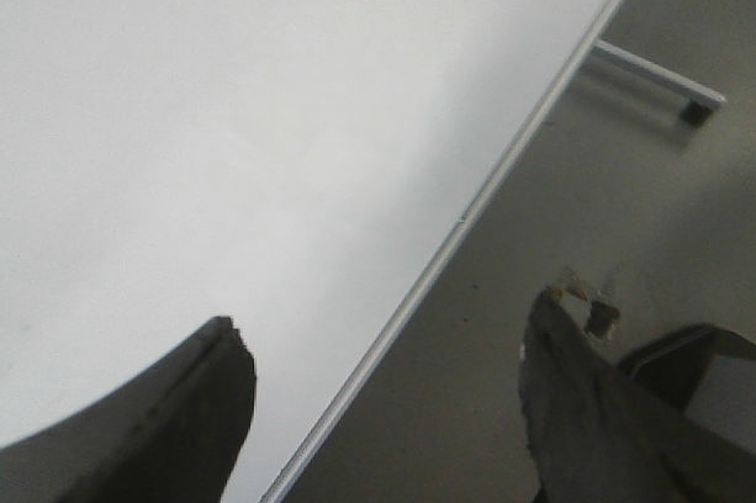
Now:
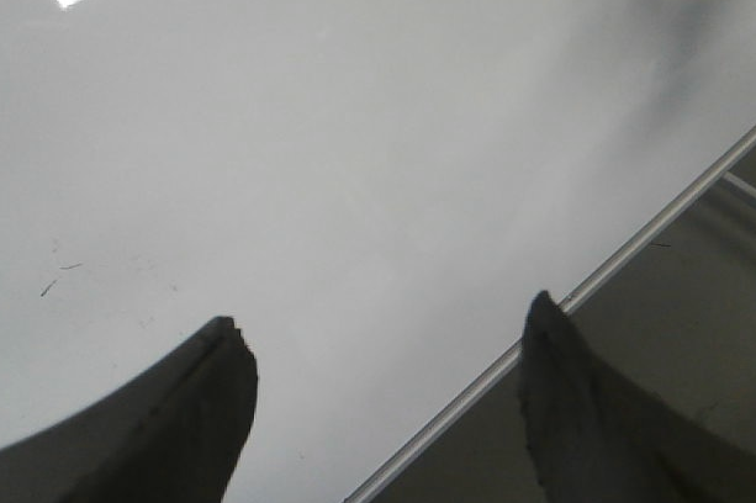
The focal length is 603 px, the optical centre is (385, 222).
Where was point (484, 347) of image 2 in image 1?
[384, 291]
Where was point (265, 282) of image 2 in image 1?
[126, 297]
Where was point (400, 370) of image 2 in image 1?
[303, 339]
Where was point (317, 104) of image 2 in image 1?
[129, 87]
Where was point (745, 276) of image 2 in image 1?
[626, 137]
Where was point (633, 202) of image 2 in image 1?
[503, 111]
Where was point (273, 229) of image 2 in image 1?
[117, 239]
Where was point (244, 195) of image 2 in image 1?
[70, 211]
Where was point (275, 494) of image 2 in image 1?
hidden
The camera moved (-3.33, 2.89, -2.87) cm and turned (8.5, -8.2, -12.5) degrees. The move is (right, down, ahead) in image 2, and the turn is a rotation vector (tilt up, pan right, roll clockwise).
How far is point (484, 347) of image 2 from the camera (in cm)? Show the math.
Same point in image 1: (384, 291)
Lens distortion: small
Corrected for the turn = (384, 291) rotated by (-8.5, 8.2, 12.5) degrees = (446, 392)
Disparity in y = 392 - 347 = 45 px
Pixels from centre = 392 - 222 = 170 px
Depth = (focal length * move down - pixels from centre * move ahead) / disparity = (603 * 2.89 - 170 * (-2.87)) / 45 = (1742.67 - (-487.9)) / 45 = 2230.57 / 45 = 49.6 cm
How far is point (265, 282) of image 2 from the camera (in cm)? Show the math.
Same point in image 1: (126, 297)
Lens distortion: small
Corrected for the turn = (126, 297) rotated by (-8.5, 8.2, 12.5) degrees = (199, 336)
Disparity in x = 199 - 265 = -66 px
Pixels from centre = 199 - 385 = -186 px
Depth = (focal length * move right - pixels from centre * move ahead) / disparity = (603 * (-3.33) - (-186) * (-2.87)) / (-66) = (-2007.99 - 533.82) / (-66) = -2541.81 / (-66) = 38.5 cm
